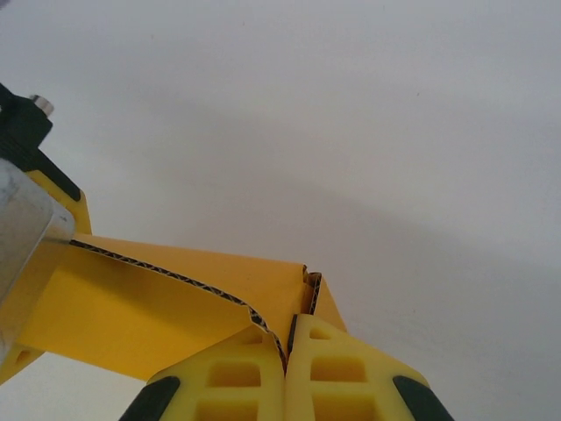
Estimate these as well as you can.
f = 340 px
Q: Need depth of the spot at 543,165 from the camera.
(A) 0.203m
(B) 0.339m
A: A
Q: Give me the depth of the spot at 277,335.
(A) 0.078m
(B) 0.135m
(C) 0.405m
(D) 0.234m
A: A
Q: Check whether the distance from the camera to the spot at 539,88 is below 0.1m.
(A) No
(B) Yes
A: A
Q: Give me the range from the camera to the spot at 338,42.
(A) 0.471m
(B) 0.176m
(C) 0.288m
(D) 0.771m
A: C
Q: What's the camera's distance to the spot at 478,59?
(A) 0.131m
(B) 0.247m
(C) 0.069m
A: B
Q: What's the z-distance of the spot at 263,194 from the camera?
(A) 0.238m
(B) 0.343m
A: A
